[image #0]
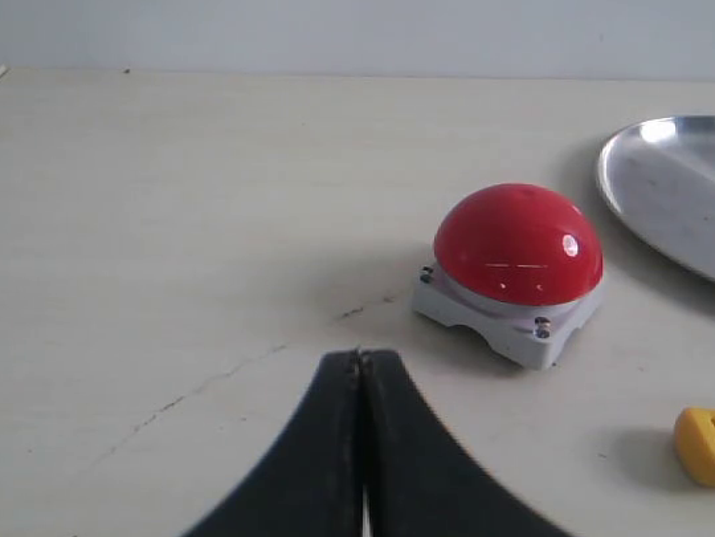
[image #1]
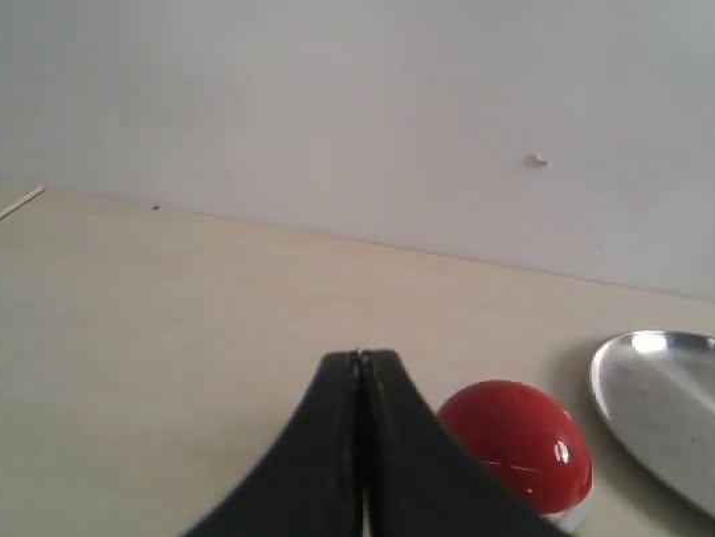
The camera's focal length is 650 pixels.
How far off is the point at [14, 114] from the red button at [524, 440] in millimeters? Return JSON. {"answer_mm": 625}
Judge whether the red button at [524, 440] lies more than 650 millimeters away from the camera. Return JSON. {"answer": false}
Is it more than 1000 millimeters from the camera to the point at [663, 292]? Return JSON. {"answer": false}
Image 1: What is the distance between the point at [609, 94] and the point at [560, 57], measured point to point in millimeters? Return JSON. {"answer_mm": 61}
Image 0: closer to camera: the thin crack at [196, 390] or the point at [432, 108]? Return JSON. {"answer": "thin crack at [196, 390]"}
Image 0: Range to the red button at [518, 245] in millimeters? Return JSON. {"answer_mm": 317}
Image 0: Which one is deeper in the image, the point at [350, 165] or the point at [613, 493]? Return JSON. {"answer": "point at [350, 165]"}
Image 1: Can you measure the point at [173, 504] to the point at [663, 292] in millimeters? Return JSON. {"answer_mm": 568}
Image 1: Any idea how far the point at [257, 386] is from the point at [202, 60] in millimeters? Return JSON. {"answer_mm": 343}
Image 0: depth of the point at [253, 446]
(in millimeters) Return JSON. {"answer_mm": 321}
